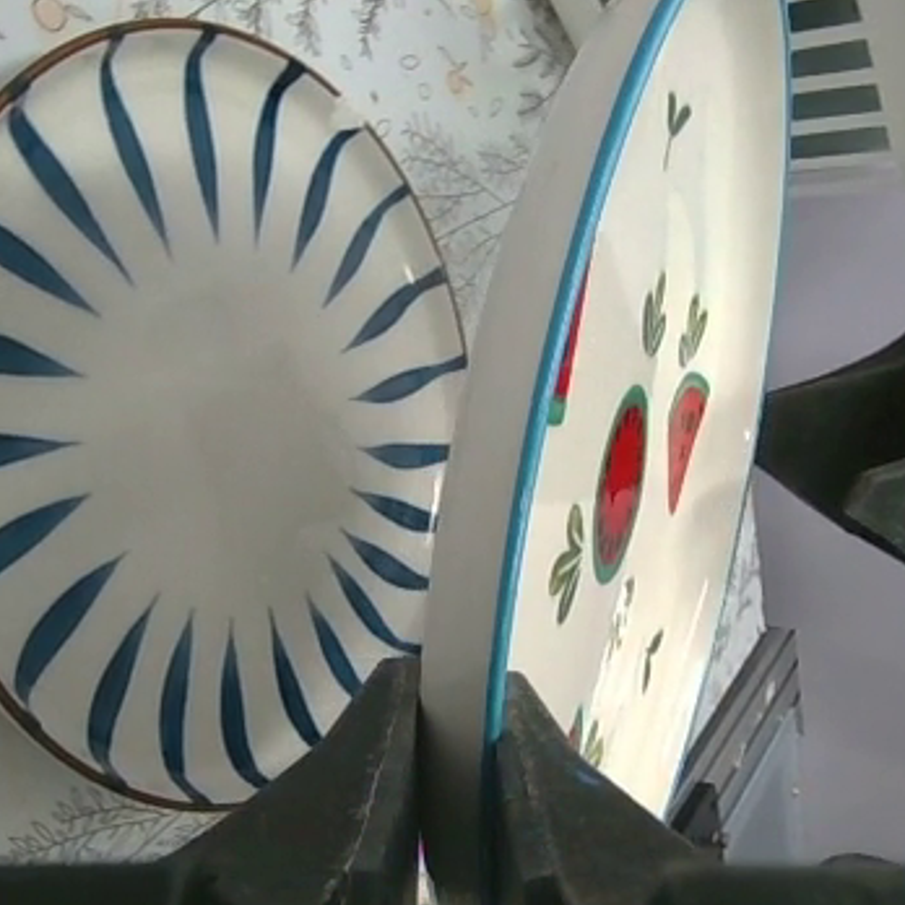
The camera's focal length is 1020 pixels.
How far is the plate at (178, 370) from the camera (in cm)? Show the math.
Real size: about 19.1 cm
Edge pixels: (105, 784), (230, 33)
Apparent size = sqrt((230 - 105)^2 + (784 - 33)^2) = 761 px
Distance from the camera = focal length * real size / apparent size = 1020 * 19.1 / 761 = 25.6 cm
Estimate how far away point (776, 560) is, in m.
0.74
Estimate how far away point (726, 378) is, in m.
0.26
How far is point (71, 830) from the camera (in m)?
0.25
